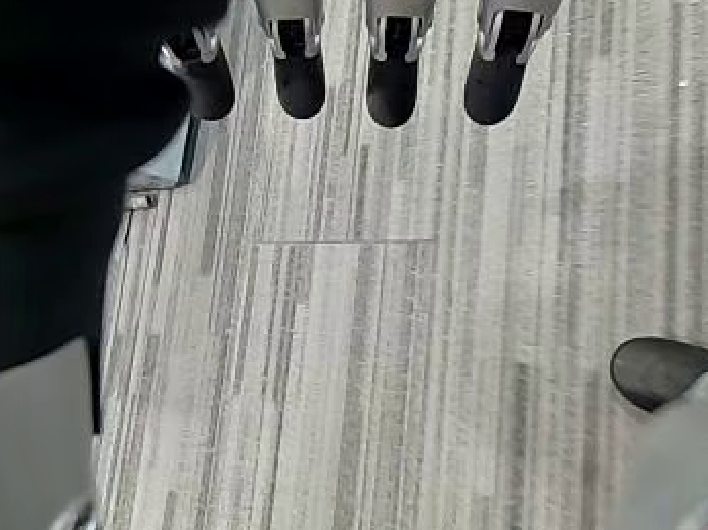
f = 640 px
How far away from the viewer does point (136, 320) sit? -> Close to 41.7 in.
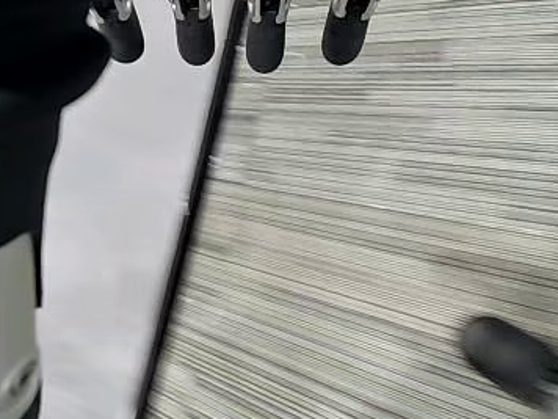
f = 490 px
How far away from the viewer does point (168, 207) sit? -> Close to 29.6 in.
